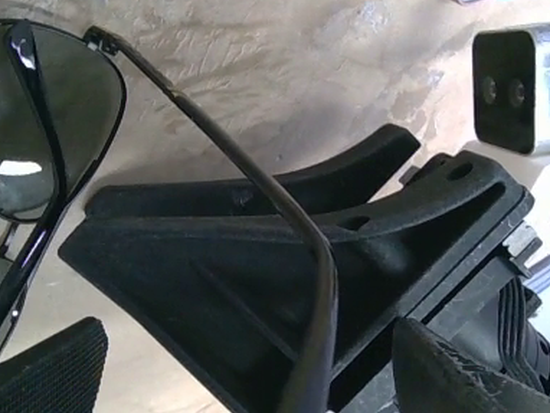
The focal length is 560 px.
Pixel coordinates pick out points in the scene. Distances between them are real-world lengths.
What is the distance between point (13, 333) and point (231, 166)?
106mm

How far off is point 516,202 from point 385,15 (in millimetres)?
123

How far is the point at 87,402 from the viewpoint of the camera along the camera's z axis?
0.430 ft

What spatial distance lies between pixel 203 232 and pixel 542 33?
12.1cm

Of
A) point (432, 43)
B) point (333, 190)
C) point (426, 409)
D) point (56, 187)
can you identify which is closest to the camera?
point (426, 409)

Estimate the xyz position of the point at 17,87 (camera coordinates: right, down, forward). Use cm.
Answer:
(-7.1, -3.3, 15.7)

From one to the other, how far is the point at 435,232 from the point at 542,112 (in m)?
0.062

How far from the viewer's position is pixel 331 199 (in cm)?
21.2

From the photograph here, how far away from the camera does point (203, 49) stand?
0.192 m

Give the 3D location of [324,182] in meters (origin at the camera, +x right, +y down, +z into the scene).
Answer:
(0.018, -0.009, 0.209)

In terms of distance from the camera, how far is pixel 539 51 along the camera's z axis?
176mm

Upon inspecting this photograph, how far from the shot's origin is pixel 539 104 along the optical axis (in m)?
0.181

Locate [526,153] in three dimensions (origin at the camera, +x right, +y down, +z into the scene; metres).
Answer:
(0.087, -0.018, 0.194)

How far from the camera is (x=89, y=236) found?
0.152 m

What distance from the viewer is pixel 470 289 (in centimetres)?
16.2

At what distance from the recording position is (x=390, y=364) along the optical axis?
0.539 feet

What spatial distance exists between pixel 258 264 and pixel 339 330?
0.098 feet

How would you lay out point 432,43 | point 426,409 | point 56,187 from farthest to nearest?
point 432,43
point 56,187
point 426,409

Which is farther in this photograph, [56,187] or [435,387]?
[56,187]

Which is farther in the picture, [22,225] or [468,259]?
[22,225]

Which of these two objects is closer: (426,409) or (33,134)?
(426,409)

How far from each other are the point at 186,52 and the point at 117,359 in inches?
5.85

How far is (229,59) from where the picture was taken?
0.201 meters
